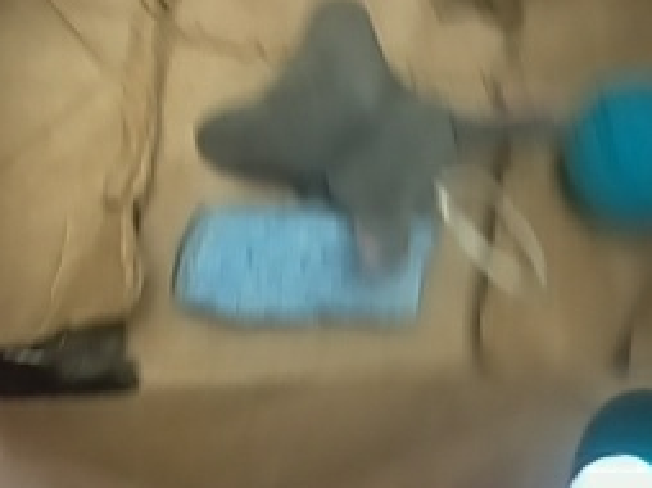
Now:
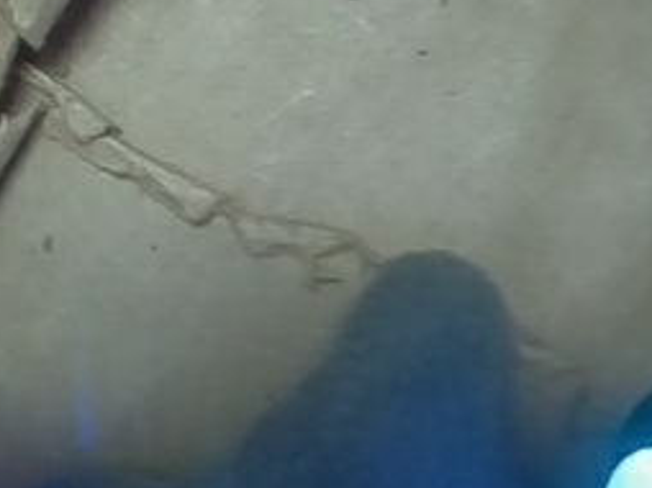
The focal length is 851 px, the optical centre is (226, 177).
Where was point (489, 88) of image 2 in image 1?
out of view
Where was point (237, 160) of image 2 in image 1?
[253, 25]
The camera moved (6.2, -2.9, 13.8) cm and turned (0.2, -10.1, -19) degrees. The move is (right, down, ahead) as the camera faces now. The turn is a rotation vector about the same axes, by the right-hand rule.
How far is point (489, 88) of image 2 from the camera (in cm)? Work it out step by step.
In image 1: out of view, so can't triangulate
Depth by eye ≈ 9.7 cm
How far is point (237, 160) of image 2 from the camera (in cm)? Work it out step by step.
In image 1: (253, 25)
Lens distortion: small
Without the rotation = (253, 25) rotated by (-0.2, 10.1, 19) degrees = (452, 67)
Shift in x = 452 - 237 = 215 px
Pixels from centre = 452 - 226 = 226 px
Depth = (focal length · move right - pixels from centre · move ahead) / shift = (851 · 6.2 - 226 · 13.8) / 215 = (5276.2 - 3118.8) / 215 = 2157.4 / 215 = 10.0 cm
